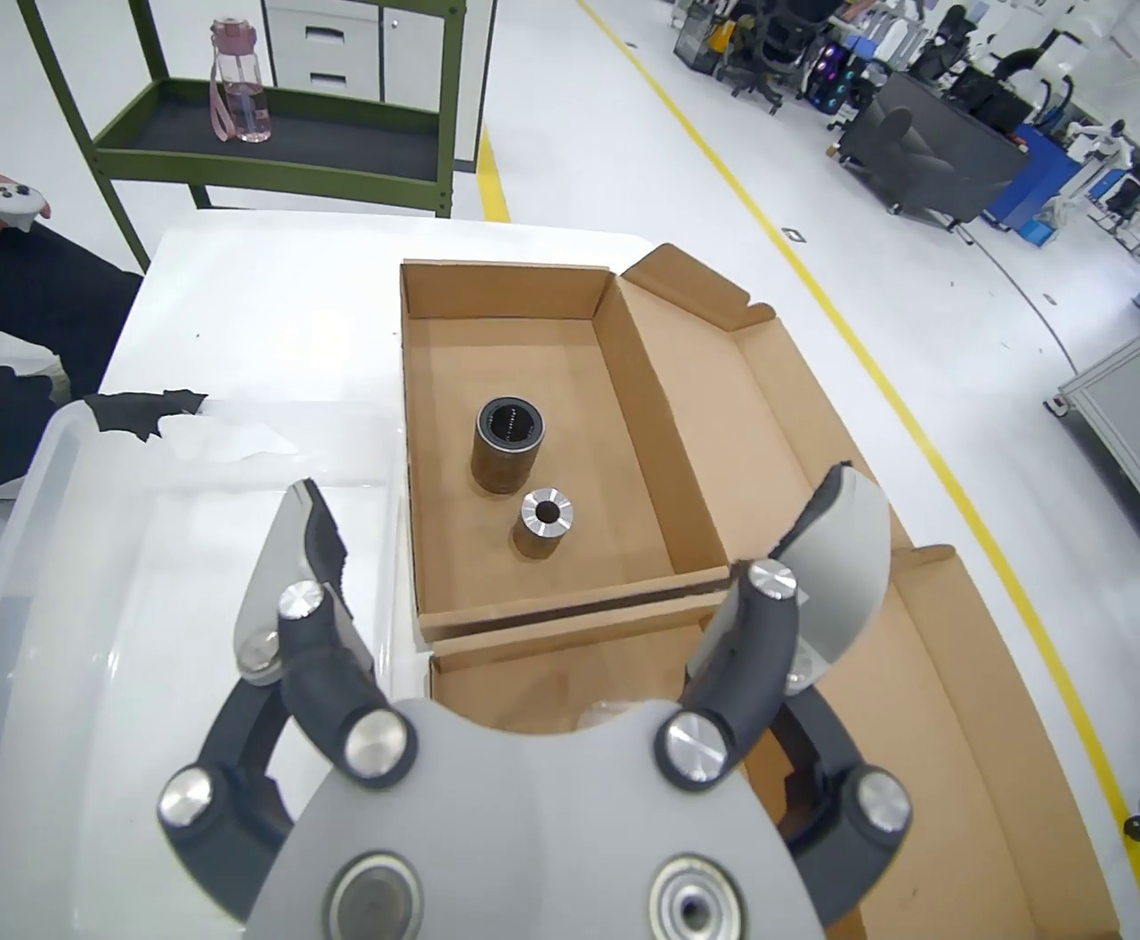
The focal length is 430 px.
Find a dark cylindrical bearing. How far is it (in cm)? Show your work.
Pixel: (508, 425)
Edge pixels: (486, 489), (521, 398)
Size in the image = sqrt((521 - 486)^2 + (489 - 398)^2) = 97 px
Real size ≈ 7.9 cm
Distance from the camera = focal length * real size / size in the image = 430 * 7.9 / 97 = 35.0 cm
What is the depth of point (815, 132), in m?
3.09
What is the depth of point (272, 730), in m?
0.08
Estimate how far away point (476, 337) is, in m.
0.44
